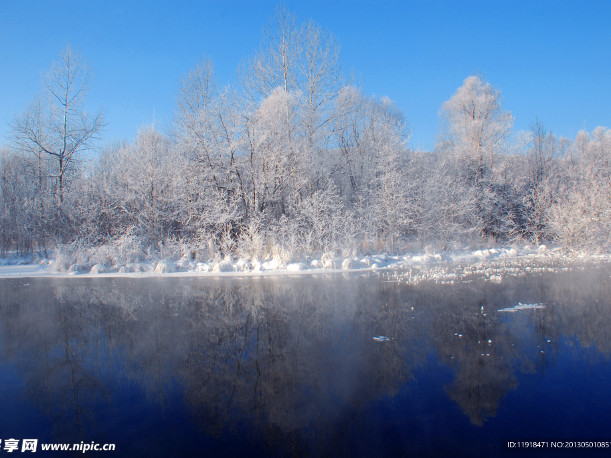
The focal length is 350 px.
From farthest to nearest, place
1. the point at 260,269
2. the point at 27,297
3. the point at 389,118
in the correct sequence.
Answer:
the point at 389,118
the point at 260,269
the point at 27,297

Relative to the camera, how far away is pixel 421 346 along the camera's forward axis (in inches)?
193

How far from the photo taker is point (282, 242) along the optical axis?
1514 centimetres

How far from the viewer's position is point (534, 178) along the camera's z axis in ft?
80.7

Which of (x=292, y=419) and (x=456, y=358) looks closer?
(x=292, y=419)

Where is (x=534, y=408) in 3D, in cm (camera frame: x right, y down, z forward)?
(213, 168, 324)

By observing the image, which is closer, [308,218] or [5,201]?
[308,218]

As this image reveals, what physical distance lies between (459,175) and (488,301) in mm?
16322

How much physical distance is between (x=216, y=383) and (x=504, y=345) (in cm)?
386

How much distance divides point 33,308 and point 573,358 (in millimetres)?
9659

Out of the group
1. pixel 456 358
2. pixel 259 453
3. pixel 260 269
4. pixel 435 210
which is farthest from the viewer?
pixel 435 210

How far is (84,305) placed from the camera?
7.73 meters

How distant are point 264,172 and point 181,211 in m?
4.20

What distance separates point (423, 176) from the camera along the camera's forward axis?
2083 centimetres

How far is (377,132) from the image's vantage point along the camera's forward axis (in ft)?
73.4

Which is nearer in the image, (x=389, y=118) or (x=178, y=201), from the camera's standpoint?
(x=178, y=201)

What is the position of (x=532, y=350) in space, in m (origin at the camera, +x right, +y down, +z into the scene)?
(3.03, 1.63, 4.64)

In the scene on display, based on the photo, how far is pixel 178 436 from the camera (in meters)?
2.97

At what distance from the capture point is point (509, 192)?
22.1 m

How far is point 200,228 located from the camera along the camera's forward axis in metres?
16.2

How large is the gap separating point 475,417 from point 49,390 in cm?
438

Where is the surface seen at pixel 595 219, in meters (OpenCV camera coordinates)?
(13.14, -0.43, 15.62)

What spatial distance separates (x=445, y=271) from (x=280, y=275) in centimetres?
549
